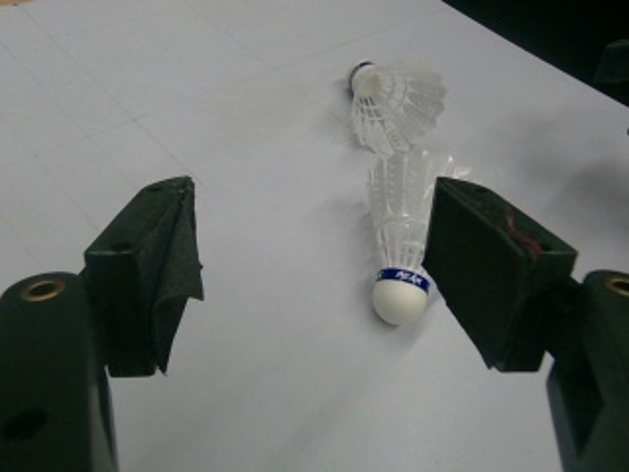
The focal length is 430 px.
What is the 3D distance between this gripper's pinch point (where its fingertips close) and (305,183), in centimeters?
15.5

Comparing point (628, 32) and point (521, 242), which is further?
point (628, 32)

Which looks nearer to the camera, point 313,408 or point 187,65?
point 313,408

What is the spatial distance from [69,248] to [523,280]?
191 mm

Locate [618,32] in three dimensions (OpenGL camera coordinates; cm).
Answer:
(32.1, 21.6, -46.7)

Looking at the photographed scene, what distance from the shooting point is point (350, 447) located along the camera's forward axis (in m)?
0.174

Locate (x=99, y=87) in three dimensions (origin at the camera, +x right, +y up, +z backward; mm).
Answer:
(-139, 96, -267)

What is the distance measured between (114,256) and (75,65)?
264 millimetres

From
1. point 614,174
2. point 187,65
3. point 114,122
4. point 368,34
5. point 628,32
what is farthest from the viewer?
point 628,32

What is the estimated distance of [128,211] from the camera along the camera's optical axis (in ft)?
0.288

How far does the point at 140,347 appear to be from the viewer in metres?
0.078

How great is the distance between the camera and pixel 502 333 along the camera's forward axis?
0.277ft

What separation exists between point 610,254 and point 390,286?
182mm

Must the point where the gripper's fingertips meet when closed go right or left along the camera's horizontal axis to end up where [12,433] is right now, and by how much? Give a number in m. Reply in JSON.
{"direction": "left", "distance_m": 0.035}

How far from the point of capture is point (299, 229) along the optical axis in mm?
237

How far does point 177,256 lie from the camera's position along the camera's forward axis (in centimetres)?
9.4

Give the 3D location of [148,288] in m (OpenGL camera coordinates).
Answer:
(-0.031, -0.010, -0.079)

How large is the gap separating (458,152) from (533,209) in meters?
0.065

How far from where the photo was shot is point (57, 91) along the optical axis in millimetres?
255

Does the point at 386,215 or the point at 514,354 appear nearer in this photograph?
the point at 514,354

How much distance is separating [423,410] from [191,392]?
0.102 metres

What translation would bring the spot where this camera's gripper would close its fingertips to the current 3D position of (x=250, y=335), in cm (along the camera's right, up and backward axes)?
(-2.8, -4.9, -8.4)

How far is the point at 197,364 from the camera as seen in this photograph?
0.178 m

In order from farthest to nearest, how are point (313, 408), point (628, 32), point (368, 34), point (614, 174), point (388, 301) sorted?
point (628, 32)
point (368, 34)
point (614, 174)
point (388, 301)
point (313, 408)

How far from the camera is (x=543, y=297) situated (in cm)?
8.0

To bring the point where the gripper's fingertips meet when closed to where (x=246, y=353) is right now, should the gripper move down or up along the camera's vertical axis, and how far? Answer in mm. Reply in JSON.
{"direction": "down", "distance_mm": 56}

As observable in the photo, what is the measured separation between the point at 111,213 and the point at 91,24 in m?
0.183
